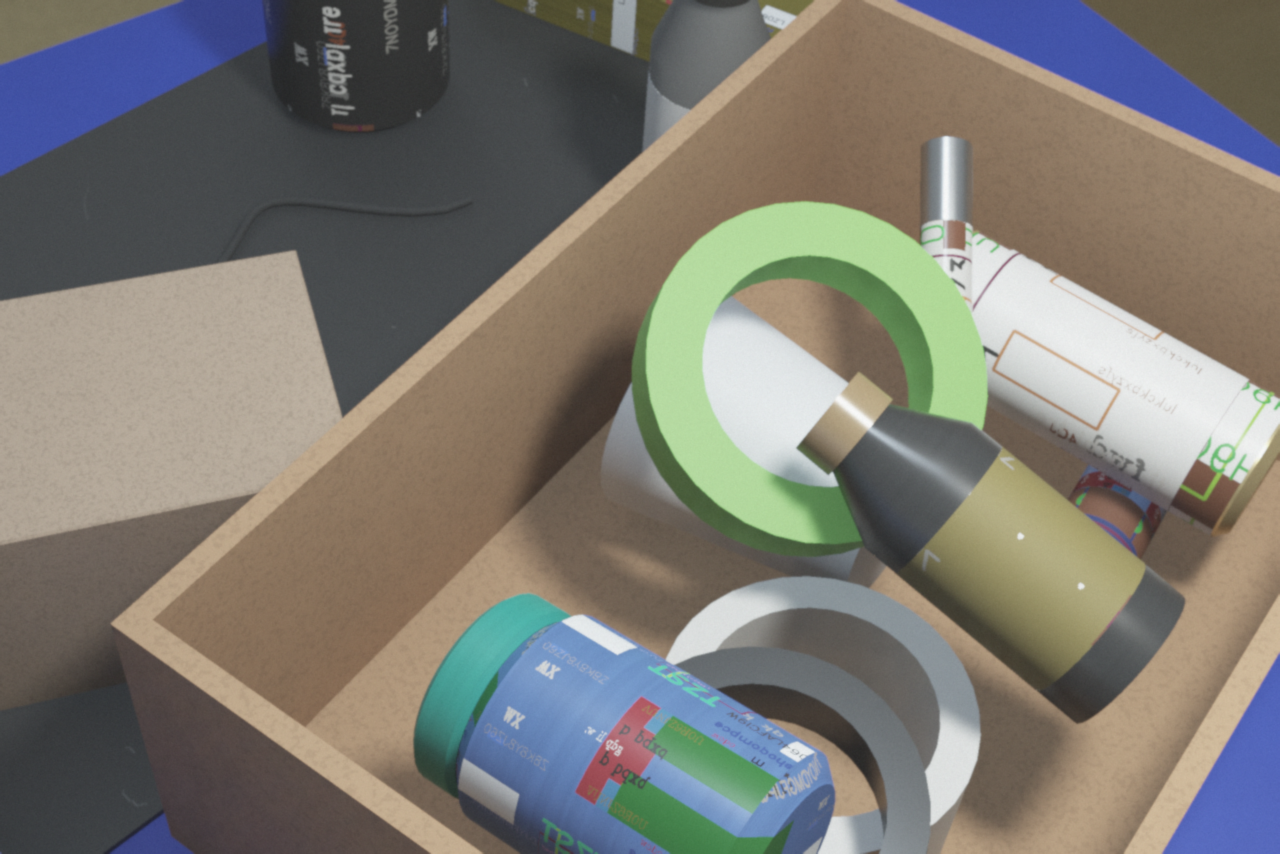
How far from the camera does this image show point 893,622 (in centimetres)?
59.5

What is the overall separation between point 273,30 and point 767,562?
332mm

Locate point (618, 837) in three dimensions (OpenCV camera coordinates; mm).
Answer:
(-5, 103, 459)

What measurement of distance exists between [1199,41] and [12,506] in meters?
1.943

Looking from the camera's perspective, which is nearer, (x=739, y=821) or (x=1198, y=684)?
(x=739, y=821)

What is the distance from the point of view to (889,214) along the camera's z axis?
29.81 inches

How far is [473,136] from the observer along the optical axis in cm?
81.4

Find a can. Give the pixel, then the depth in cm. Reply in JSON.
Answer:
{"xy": [1121, 392], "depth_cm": 62.3}

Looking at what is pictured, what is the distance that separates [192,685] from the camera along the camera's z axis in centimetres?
48.6

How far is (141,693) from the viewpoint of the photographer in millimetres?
516

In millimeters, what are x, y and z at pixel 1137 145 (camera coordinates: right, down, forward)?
(180, -102, 662)

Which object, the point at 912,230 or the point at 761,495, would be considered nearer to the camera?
the point at 761,495

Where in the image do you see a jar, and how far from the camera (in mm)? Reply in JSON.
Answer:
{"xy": [609, 746], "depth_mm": 465}

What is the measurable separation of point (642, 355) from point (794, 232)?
0.212 feet

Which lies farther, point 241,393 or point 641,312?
point 641,312

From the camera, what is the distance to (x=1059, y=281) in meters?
0.647

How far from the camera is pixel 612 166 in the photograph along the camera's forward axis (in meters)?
0.807

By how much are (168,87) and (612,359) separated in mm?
283

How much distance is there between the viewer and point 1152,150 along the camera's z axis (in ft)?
2.163
